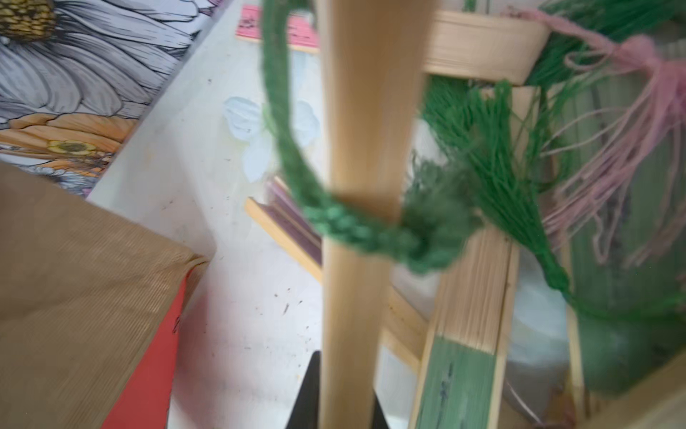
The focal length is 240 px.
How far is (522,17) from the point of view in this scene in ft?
0.33

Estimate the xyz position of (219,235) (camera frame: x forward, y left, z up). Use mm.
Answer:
(247, 121, -12)

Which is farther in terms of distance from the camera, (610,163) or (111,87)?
(111,87)

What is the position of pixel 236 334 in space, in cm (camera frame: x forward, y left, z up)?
(23.8, 9.9, -10.2)

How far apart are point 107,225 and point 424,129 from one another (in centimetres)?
24.5

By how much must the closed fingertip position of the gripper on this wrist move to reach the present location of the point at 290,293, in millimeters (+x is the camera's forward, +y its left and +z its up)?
(97, 38, -2)

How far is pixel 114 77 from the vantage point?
1.016ft

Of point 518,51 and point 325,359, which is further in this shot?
point 518,51

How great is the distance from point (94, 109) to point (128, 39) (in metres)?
0.15

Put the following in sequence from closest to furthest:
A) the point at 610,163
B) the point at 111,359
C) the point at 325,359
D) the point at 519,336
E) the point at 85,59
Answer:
the point at 325,359, the point at 610,163, the point at 519,336, the point at 111,359, the point at 85,59

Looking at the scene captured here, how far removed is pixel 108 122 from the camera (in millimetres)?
381

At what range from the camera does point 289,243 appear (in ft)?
0.52

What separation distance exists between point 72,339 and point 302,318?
160 millimetres

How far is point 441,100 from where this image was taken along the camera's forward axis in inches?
4.65

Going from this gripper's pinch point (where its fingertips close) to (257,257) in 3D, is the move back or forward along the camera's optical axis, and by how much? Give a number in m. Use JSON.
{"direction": "forward", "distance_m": 0.118}

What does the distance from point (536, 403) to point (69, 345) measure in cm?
28.2

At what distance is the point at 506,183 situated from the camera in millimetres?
102

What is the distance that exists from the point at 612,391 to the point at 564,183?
73mm

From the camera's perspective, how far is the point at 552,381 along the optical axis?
0.10 meters

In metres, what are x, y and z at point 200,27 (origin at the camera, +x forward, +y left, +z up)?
(0.275, 0.156, 0.210)

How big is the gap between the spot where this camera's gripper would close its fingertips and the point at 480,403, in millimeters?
63

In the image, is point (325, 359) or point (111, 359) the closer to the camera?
point (325, 359)

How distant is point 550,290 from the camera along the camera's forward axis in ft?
0.34

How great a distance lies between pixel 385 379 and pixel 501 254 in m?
0.10

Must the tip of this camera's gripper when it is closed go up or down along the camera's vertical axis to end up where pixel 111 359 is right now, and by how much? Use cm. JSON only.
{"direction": "down", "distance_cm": 4.3}

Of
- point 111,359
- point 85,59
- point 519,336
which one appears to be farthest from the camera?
point 85,59

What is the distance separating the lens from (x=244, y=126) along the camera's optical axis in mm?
217
